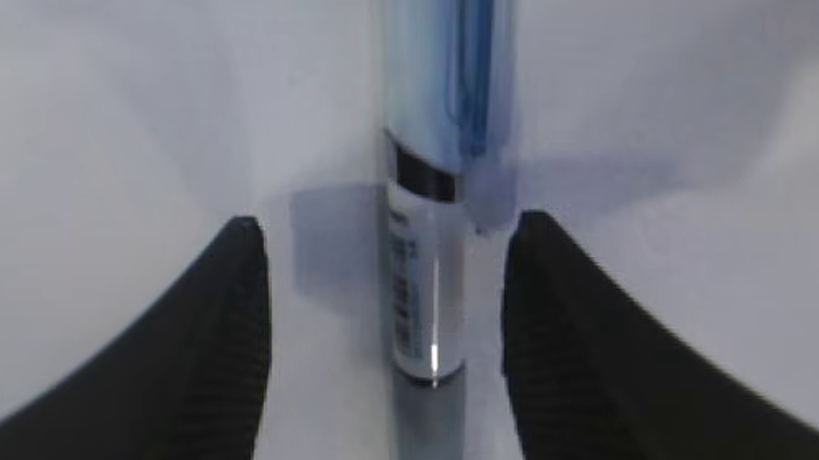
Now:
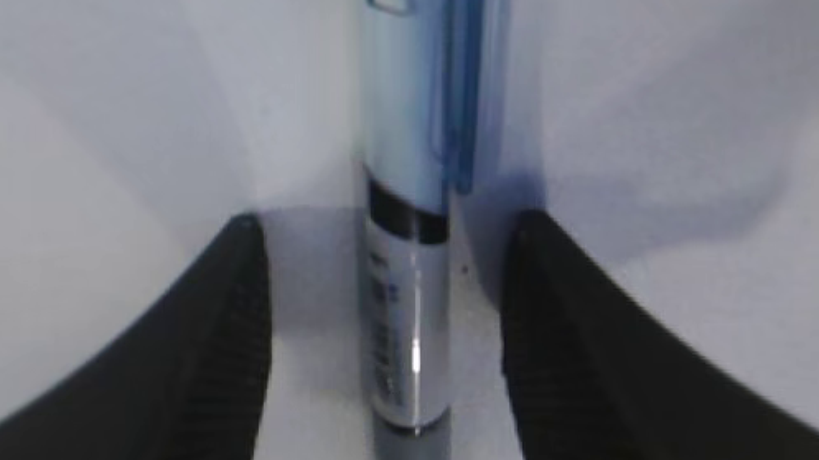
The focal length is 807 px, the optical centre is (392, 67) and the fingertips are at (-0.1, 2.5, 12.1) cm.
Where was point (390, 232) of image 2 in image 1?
[410, 192]
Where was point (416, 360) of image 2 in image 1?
[433, 313]
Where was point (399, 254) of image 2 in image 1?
[418, 212]
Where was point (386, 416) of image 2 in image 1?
[406, 369]
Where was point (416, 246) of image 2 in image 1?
[433, 204]
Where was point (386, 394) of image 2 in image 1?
[406, 347]
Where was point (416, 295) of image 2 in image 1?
[434, 252]
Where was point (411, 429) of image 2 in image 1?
[429, 381]
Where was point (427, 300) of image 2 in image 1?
[444, 257]
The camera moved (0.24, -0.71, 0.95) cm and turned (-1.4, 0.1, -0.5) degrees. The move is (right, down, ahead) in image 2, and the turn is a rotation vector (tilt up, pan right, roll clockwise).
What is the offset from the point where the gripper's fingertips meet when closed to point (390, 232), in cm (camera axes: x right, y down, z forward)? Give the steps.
Match in image 1: (410, 192)
Lens distortion: small
Without the rotation = (410, 192) rotated by (1.4, -0.1, 0.5) degrees = (408, 172)
Disparity in y = 172 - 232 = -60 px
Pixels from centre = 172 - 67 = 105 px
Depth = (focal length · move down - pixels from centre · move ahead) / disparity = (807 · (-0.71) - 105 · 0.95) / (-60) = (-572.97 - 99.75) / (-60) = -672.72 / (-60) = 11.2 cm
Right of the camera = (x - centre x) · depth / focal length = (390 - 392) · 11.2 / 807 = 0.0 cm
Down from the camera = (y - centre y) · depth / focal length = (232 - 67) · 11.2 / 807 = 2.3 cm
From the fingertips = (right, down, depth) - fingertips = (0.0, 2.3, 11.2) - (-0.1, 2.5, 12.1) = (0.1, -0.2, -0.9) cm
Would closing now pinch that exact spot? yes
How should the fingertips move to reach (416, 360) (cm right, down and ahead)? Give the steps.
Match in image 1: (433, 313)
Lens distortion: small
Without the rotation = (433, 313) rotated by (1.4, -0.1, 0.5) degrees = (429, 292)
Disparity in y = 292 - 360 = -68 px
Pixels from centre = 292 - 67 = 225 px
Depth = (focal length · move down - pixels from centre · move ahead) / disparity = (807 · (-0.71) - 225 · 0.95) / (-68) = (-572.97 - 213.75) / (-68) = -786.72 / (-68) = 11.6 cm
Right of the camera = (x - centre x) · depth / focal length = (416 - 392) · 11.6 / 807 = 0.3 cm
Down from the camera = (y - centre y) · depth / focal length = (360 - 67) · 11.6 / 807 = 4.2 cm
From the fingertips = (right, down, depth) - fingertips = (0.3, 4.2, 11.6) - (-0.1, 2.5, 12.1) = (0.4, 1.7, -0.5) cm
Would closing now pinch that exact spot? maybe
